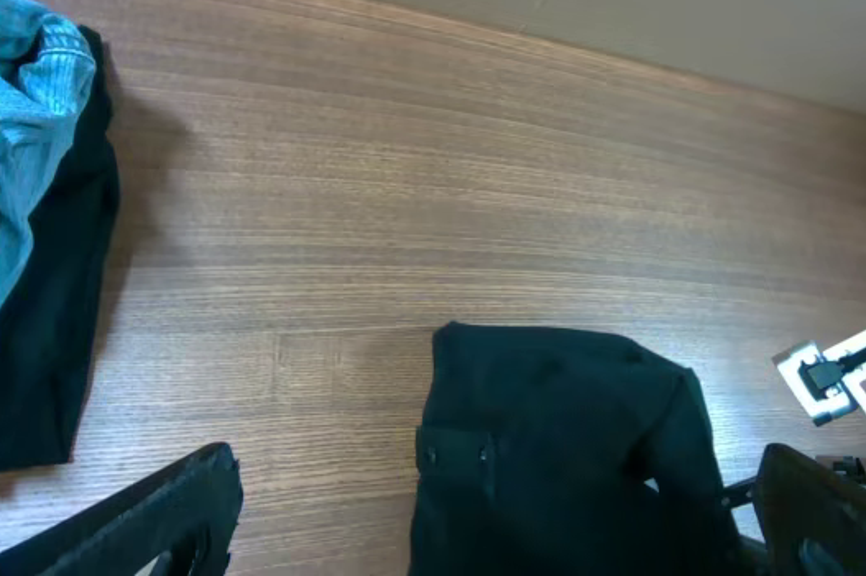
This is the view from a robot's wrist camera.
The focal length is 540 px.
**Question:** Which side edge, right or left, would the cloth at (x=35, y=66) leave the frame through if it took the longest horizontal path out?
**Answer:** right

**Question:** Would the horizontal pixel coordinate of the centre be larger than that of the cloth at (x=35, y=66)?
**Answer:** yes

